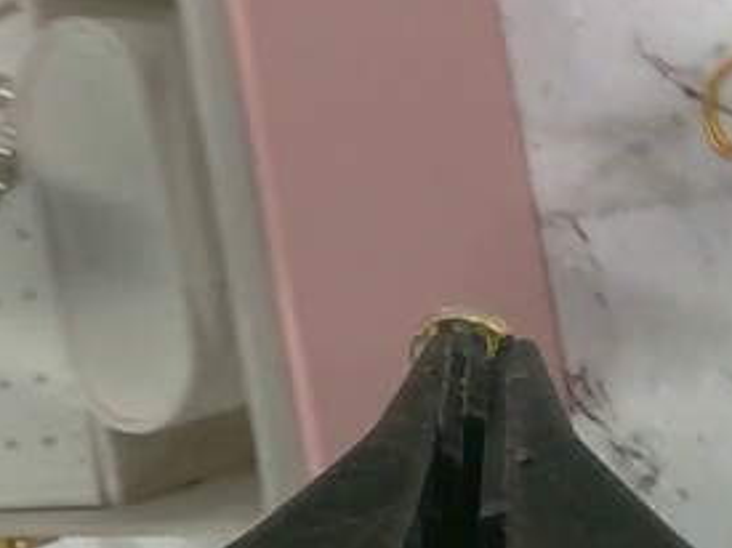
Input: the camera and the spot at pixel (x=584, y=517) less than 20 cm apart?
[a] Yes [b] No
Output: [a]
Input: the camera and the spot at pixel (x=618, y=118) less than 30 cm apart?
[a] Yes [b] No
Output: [a]
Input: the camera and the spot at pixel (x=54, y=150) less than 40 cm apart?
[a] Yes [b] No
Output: [a]
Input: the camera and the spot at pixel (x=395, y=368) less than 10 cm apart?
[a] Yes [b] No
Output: [b]
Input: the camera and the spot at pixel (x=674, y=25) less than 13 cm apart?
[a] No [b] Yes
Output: [a]
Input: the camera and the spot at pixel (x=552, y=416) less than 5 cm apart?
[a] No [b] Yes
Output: [a]
